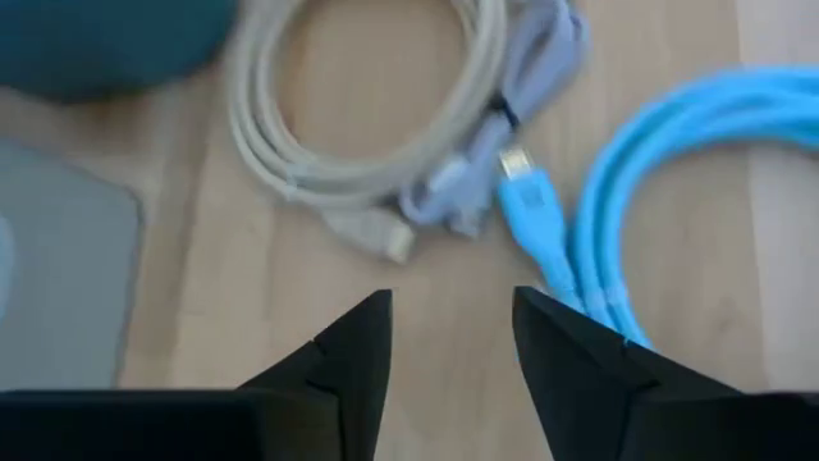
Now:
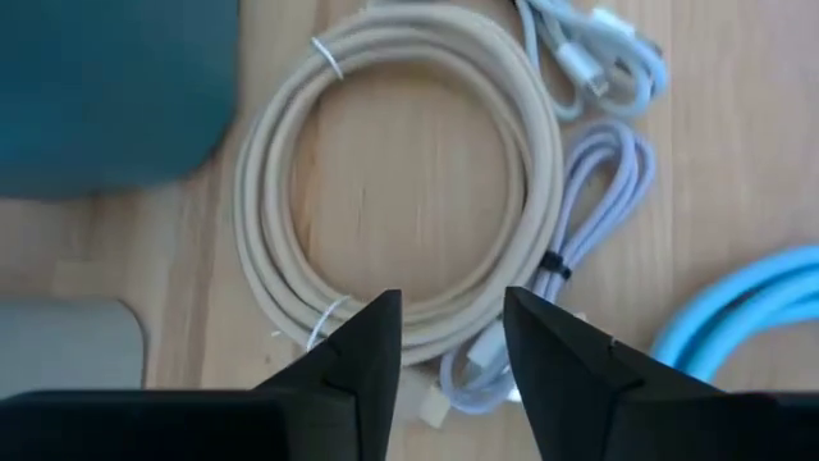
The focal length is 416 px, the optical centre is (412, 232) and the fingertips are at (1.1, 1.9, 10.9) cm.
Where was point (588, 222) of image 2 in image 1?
[529, 74]
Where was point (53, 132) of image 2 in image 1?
out of view
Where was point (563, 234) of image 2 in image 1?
[510, 88]
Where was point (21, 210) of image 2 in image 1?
[32, 110]
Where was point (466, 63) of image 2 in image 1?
out of view
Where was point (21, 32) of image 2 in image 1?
out of view
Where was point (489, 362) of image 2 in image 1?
[443, 188]
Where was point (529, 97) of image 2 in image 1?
out of view
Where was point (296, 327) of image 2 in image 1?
[279, 179]
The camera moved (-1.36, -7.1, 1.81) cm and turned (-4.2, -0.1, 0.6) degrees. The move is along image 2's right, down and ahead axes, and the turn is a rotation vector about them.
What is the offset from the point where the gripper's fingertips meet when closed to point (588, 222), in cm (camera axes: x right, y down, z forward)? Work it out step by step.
In image 1: (529, 74)
Lens distortion: small
Corrected for the turn = (529, 74) rotated by (4.2, 0.1, -0.6) degrees = (532, 37)
Disparity in y = 37 - 222 = -185 px
Pixels from centre = 37 - 232 = -195 px
Depth = (focal length * move down - pixels from centre * move ahead) / disparity = (416 * (-7.1) - (-195) * 1.81) / (-185) = (-2953.6 - (-352.95)) / (-185) = -2600.65 / (-185) = 14.1 cm
Right of the camera = (x - centre x) * depth / focal length = (588 - 412) * 14.1 / 416 = 6.0 cm
Down from the camera = (y - centre y) * depth / focal length = (222 - 232) * 14.1 / 416 = -0.3 cm
Offset = (right, down, depth) - fingertips = (6.0, -0.3, 14.1) - (1.1, 1.9, 10.9) = (4.9, -2.2, 3.2) cm
If I closed now, would that point be between the fingertips? no
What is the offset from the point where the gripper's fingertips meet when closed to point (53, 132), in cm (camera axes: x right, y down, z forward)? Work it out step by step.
In image 1: out of view, so can't triangulate
Estimated depth ~ 12.2 cm
Right of the camera ~ -10.7 cm
Down from the camera ~ -3.0 cm
Offset = (right, down, depth) - fingertips = (-10.7, -3.0, 12.2) - (1.1, 1.9, 10.9) = (-11.8, -4.9, 1.3) cm
If I closed now, would that point be between the fingertips? no
